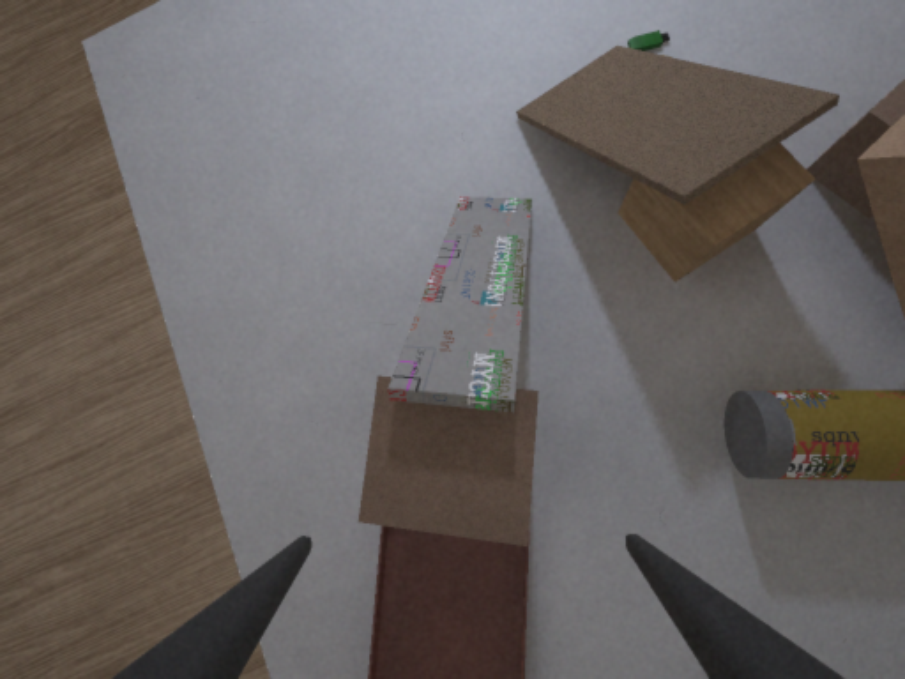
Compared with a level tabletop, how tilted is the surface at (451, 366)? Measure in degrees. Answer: approx. 39°
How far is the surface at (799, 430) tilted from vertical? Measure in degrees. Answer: approx. 85°
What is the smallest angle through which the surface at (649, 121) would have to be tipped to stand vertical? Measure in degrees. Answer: approx. 59°
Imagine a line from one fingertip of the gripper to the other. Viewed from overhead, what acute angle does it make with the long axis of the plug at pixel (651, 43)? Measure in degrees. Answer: approx. 10°
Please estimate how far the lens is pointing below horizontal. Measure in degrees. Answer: approx. 76°
